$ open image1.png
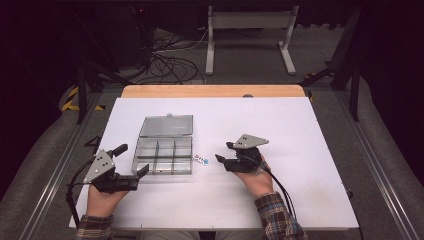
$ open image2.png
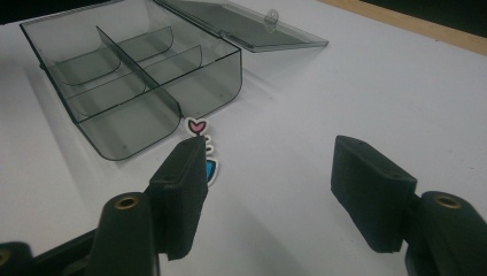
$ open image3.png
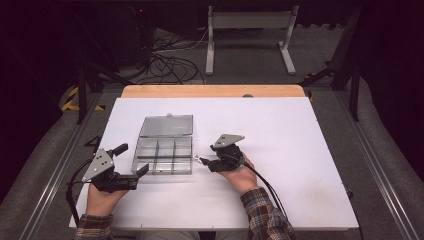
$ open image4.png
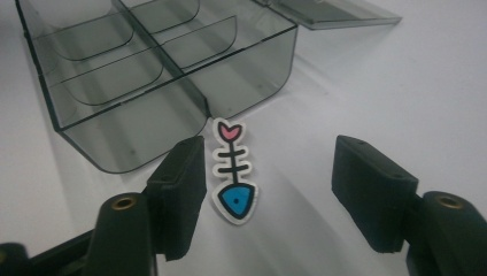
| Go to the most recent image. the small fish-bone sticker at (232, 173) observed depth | 12.8cm |
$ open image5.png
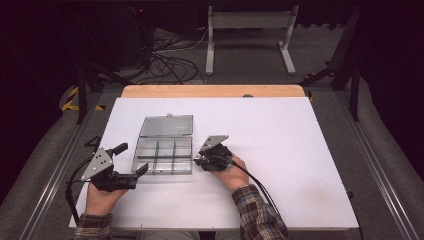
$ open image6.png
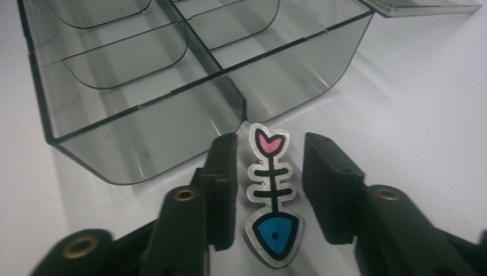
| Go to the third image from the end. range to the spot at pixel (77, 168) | 13.8cm |
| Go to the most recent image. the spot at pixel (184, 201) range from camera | 6.1cm |
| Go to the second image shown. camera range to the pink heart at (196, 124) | 18.8cm |
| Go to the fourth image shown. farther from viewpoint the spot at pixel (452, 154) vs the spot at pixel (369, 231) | the spot at pixel (452, 154) |
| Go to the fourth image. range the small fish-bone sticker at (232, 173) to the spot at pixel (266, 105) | 5.6cm |
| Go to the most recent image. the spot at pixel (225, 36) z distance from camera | 14.8cm |
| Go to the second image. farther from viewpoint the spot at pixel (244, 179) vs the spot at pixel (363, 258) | the spot at pixel (244, 179) |
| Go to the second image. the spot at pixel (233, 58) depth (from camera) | 19.2cm |
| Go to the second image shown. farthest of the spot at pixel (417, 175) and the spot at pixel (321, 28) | the spot at pixel (321, 28) |
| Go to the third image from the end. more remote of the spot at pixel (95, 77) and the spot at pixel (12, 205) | the spot at pixel (95, 77) |
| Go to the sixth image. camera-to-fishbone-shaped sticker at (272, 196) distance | 10.1cm |
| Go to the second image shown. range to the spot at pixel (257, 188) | 16.2cm |
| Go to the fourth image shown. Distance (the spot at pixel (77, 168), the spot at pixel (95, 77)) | 5.5cm |
